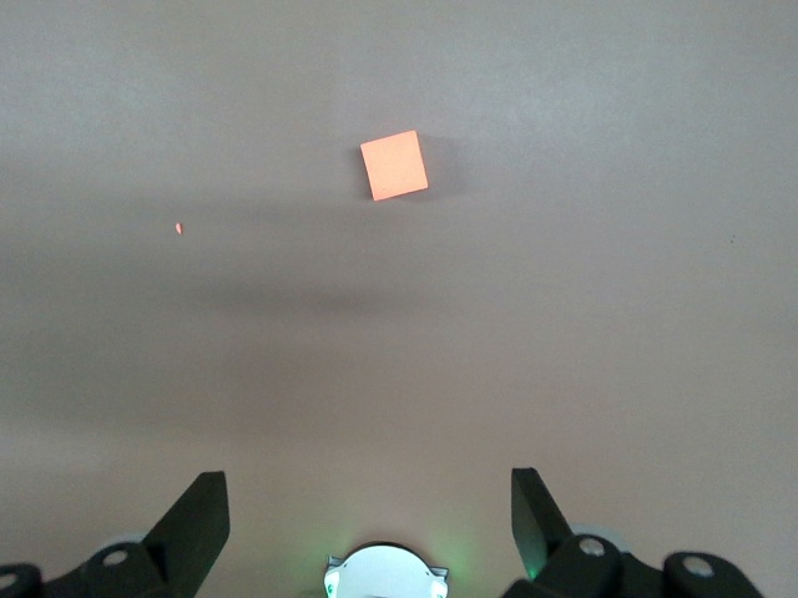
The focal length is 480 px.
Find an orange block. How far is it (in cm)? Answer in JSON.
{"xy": [394, 165], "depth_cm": 50.9}
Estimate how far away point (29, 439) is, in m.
0.722
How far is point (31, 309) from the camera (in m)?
0.656
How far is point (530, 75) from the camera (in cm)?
52.2
